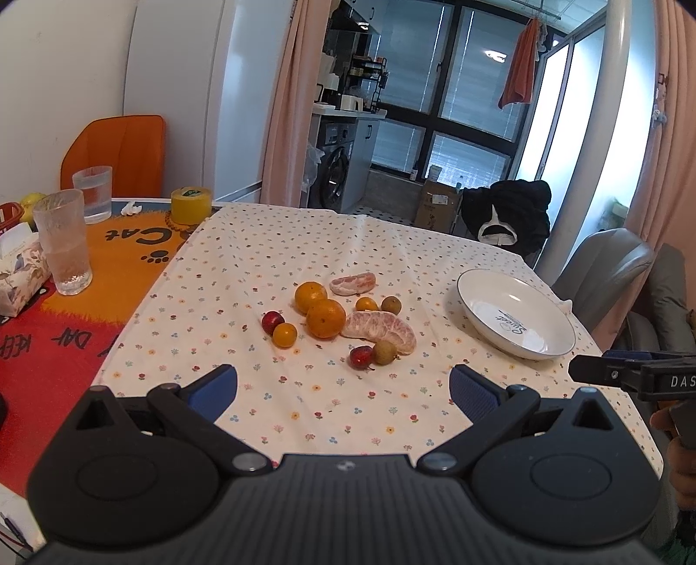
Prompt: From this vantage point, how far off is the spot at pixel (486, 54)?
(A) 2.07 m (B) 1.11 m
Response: A

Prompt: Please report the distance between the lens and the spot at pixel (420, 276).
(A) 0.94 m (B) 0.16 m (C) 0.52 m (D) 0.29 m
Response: C

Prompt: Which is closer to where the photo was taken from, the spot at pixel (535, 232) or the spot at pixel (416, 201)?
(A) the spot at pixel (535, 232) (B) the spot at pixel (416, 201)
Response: A

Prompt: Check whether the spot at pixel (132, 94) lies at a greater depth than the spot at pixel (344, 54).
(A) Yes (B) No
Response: B

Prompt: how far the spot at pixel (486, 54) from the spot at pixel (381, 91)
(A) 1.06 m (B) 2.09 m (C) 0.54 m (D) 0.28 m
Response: A

